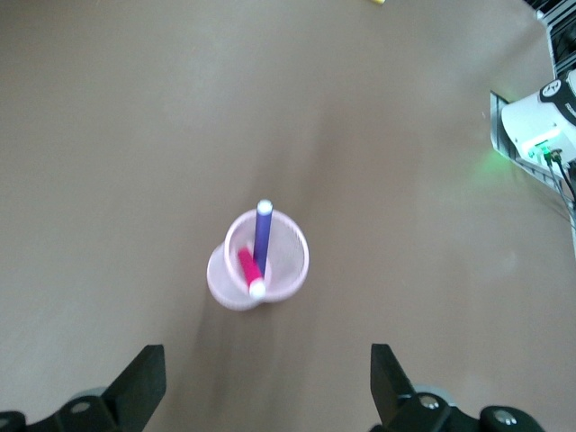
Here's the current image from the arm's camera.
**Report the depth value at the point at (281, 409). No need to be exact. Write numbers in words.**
Thirty-eight centimetres

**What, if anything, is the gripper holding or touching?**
The gripper isn't holding or touching anything.

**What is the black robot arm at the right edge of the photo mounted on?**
The arm there is mostly white, and it's on a metal frame.

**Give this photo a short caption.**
Two pens in a pale cup below an open gripper

